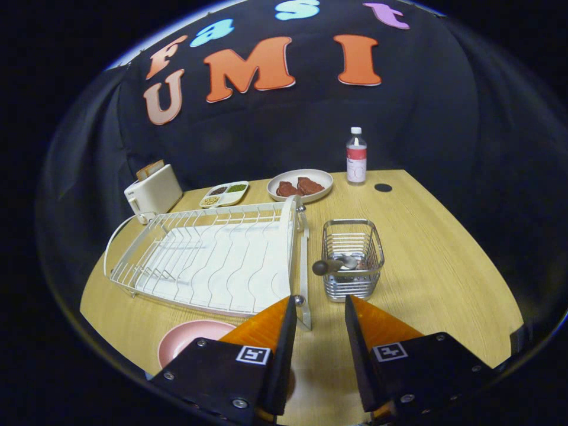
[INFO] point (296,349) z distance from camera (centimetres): 17.7
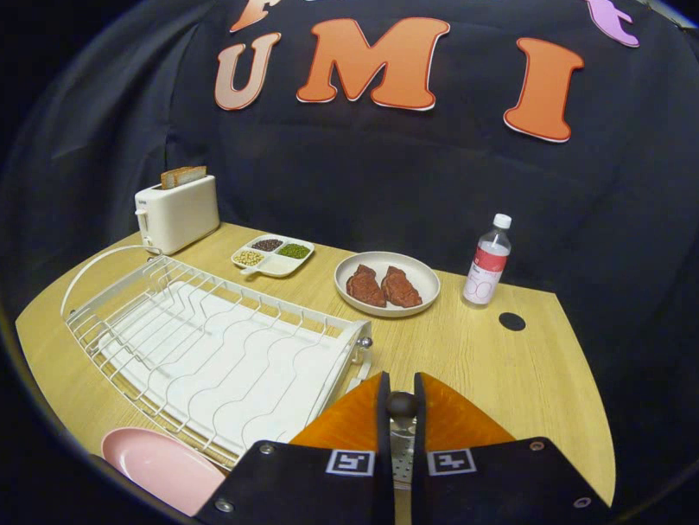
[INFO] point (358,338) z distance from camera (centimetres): 30.8
